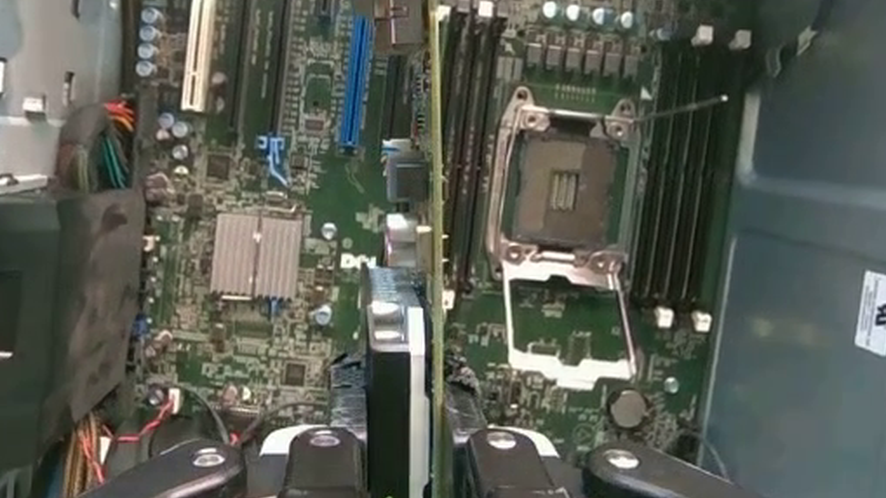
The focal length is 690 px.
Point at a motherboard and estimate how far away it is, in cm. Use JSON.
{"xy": [248, 134], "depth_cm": 35.9}
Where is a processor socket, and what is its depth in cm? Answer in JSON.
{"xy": [570, 188], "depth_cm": 36.4}
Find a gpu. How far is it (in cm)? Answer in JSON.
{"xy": [396, 352], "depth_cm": 12.8}
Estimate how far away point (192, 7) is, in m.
0.35
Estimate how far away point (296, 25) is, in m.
0.36
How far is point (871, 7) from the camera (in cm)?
28.0
